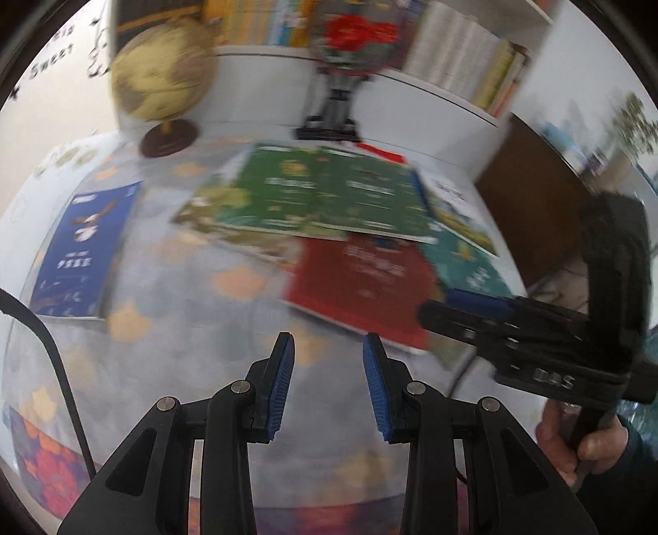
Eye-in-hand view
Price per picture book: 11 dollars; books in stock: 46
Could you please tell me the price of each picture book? Each picture book costs 11 dollars.
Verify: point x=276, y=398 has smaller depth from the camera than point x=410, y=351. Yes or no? yes
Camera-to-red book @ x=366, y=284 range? 11.2 in
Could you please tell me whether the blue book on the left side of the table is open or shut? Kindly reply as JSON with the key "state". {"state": "shut"}
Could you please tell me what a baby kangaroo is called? A joey
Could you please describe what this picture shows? A robot gripper's view of a table with a patterned cloth, holding several colourful books and a globe, with shelves of books behind and a hand holding another black gripper device at the right.
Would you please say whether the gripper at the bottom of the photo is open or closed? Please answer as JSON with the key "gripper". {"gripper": "open"}
